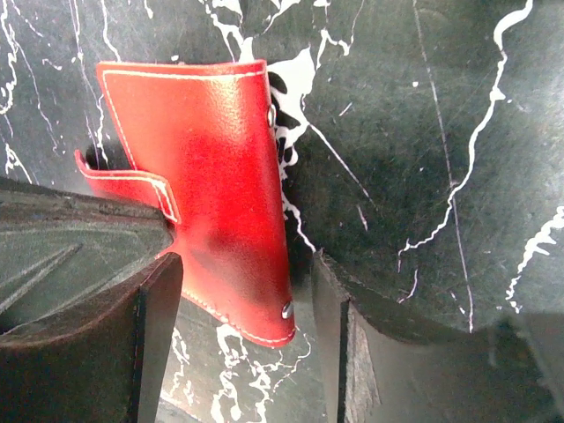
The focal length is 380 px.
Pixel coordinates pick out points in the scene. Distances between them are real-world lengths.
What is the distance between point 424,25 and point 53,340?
11.1 centimetres

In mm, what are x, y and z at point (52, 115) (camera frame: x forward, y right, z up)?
(191, -118, 50)

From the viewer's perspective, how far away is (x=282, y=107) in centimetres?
13.1

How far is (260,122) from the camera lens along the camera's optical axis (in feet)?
0.383

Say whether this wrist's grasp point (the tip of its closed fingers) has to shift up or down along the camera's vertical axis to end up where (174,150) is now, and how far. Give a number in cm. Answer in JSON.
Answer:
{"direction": "up", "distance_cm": 4.1}

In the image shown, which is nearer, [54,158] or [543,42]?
[543,42]

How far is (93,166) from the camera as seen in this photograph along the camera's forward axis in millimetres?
194

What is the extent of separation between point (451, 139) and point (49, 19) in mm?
171

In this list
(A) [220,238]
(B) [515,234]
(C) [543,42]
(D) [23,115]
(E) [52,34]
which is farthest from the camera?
(D) [23,115]

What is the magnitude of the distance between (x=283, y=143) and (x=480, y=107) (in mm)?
62

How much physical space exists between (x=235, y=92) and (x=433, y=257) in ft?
0.276

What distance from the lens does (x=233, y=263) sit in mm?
145

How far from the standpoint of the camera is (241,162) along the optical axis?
0.122 m

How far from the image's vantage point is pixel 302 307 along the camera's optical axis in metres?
0.170

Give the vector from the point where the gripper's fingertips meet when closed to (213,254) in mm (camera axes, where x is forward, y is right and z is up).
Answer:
(0, -12, 2)

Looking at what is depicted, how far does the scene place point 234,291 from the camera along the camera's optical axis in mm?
153

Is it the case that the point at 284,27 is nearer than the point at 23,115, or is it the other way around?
the point at 284,27

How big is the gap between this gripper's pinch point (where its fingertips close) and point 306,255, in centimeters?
2.6

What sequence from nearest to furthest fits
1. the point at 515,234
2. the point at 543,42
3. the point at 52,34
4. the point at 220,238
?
1. the point at 543,42
2. the point at 515,234
3. the point at 220,238
4. the point at 52,34

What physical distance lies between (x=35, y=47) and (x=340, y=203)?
6.31 inches

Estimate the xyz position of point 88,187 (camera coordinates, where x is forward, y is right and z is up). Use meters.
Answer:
(0.203, -0.106, 0.013)

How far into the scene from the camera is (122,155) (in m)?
0.180

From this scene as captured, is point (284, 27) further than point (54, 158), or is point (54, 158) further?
point (54, 158)

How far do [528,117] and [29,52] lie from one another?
0.207 m

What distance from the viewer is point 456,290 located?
0.435 ft

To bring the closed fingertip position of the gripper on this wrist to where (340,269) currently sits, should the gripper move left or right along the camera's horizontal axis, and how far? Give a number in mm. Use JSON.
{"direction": "right", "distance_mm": 33}

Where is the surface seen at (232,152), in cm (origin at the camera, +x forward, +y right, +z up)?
(12.1, -1.6, 1.9)
